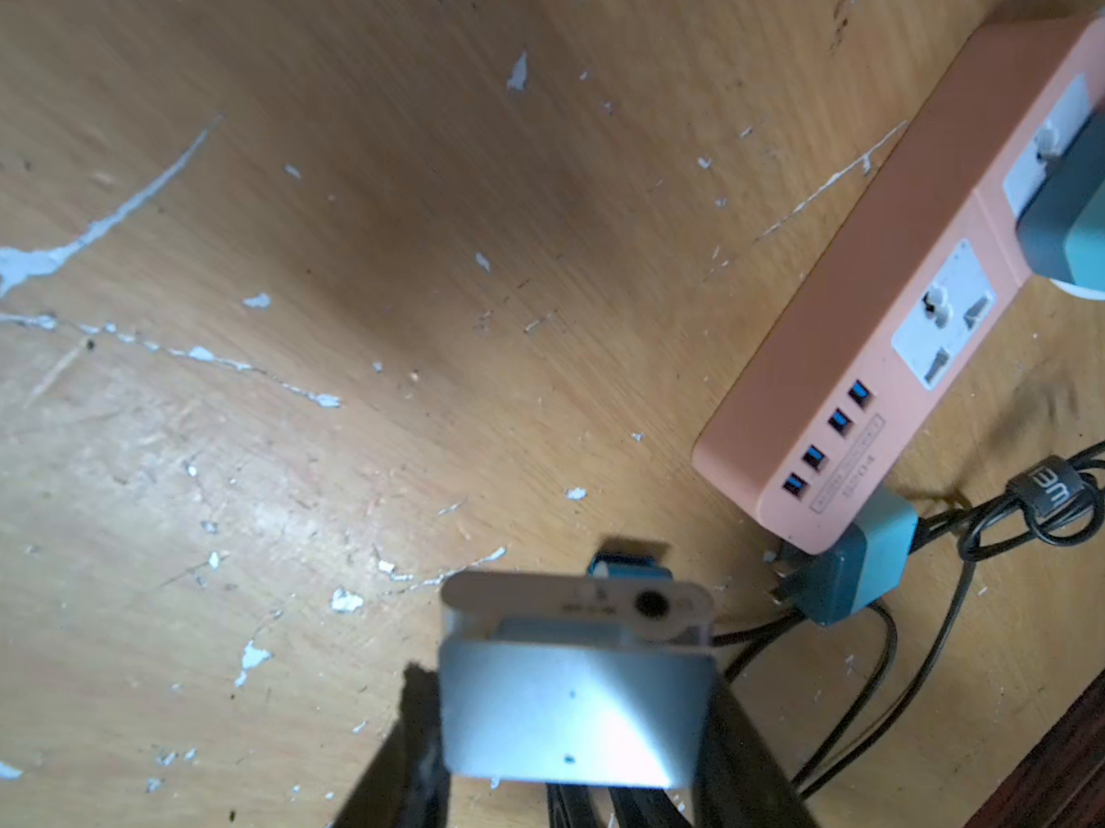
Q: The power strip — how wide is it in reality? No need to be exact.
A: 56 mm
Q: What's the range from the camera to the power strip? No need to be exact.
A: 152 mm
